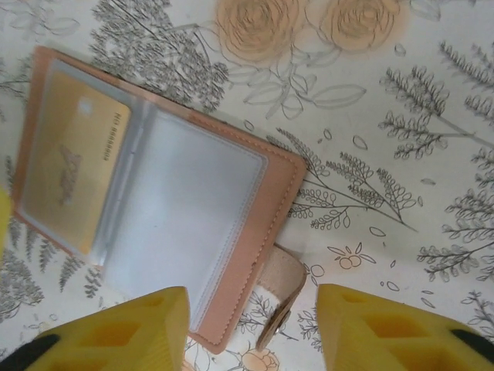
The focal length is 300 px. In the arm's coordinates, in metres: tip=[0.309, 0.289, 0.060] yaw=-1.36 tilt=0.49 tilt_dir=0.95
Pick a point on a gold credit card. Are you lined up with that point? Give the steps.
Gold credit card: at (82, 123)
Where the gripper would land: (285, 257)
Offset right in the image: about -0.102 m
Offset up in the image: about 0.064 m
Image right, in the arm's axes = (cos(yaw), sin(yaw)) = (cos(-1.36), sin(-1.36)) = (0.209, -0.978)
Image up, in the arm's axes = (-sin(yaw), cos(yaw)) = (0.978, 0.209)
Move = offset right * image right + offset up * image up = -0.102 * (0.209, -0.978) + 0.064 * (0.978, 0.209) = (0.041, 0.113) m
Goal = tip + move = (0.309, 0.289) + (0.041, 0.113) = (0.350, 0.402) m
Length of the move = sqrt(0.041^2 + 0.113^2) = 0.120 m
Lined up (within 0.02 m)? 0.120 >= 0.02, so no
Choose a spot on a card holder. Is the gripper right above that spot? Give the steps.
Card holder: at (162, 195)
Where the gripper would land: (285, 257)
Offset right in the image: about -0.063 m
Offset up in the image: about 0.027 m
Image right, in the arm's axes = (cos(yaw), sin(yaw)) = (cos(-1.36), sin(-1.36)) = (0.209, -0.978)
Image up, in the arm's axes = (-sin(yaw), cos(yaw)) = (0.978, 0.209)
Move = offset right * image right + offset up * image up = -0.063 * (0.209, -0.978) + 0.027 * (0.978, 0.209) = (0.013, 0.067) m
Goal = tip + move = (0.309, 0.289) + (0.013, 0.067) = (0.322, 0.356) m
Length of the move = sqrt(0.013^2 + 0.067^2) = 0.068 m
Lined up (within 0.02 m)? 0.068 >= 0.02, so no
